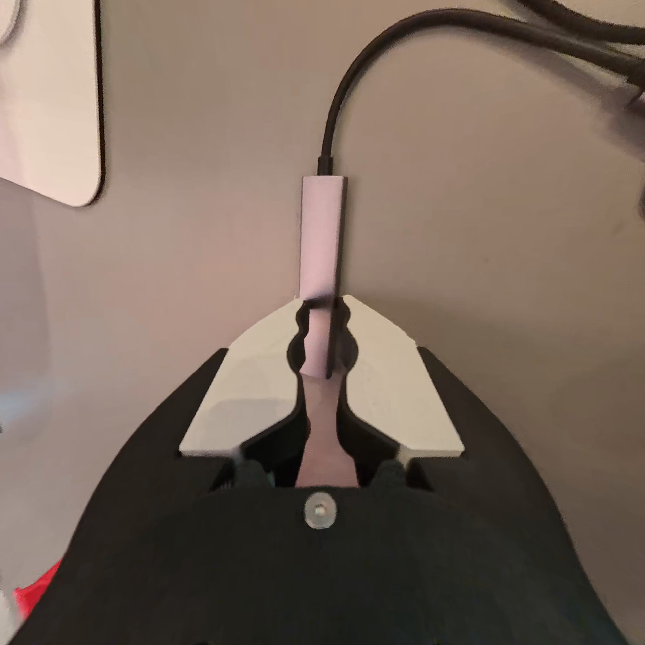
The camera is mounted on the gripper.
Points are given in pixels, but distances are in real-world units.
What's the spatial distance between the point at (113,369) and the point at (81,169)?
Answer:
Around 15.0 cm, point to point.
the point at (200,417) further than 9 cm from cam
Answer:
No.
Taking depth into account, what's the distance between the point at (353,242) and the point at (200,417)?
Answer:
About 10.4 cm, straight-line.
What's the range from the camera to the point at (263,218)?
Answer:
14.7 cm.
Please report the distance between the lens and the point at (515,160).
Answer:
Estimated at 10.7 cm.
